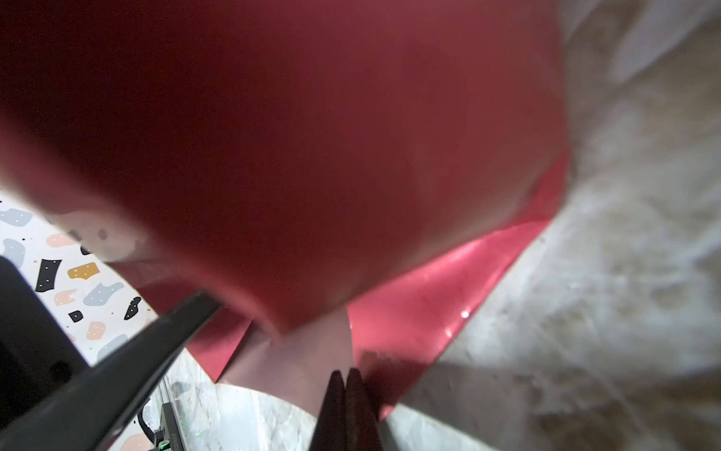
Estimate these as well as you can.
Going by depth from the camera, is pixel (435, 330) the nearer one relative to pixel (568, 329)?
No.

Compared to pixel (385, 339), how much farther from the lens is pixel (115, 299)? (Unit: centimeters) Digits only.
40.7

Could you work out the distance between pixel (115, 299) and pixel (564, 160)? (Unit: centimeters) Digits only.
69.3

How far apart, point to point, are pixel (475, 309) and pixel (435, 330)? (Unit: centimeters) Digits only.
1.3

Checking: how far is pixel (564, 160) from my camera right now? (Unit: centimeters) Digits only.
5.5

What's the range from the camera to pixel (475, 309)? (Unit: centimeters) Digits only.
6.8

How far away does pixel (494, 287) sit from the point where this was shot? (Unit: centimeters) Digits only.
6.5

What is the true 3D distance from pixel (568, 329) to pixel (494, 287)? (Unit: centimeters) Digits only.
1.5

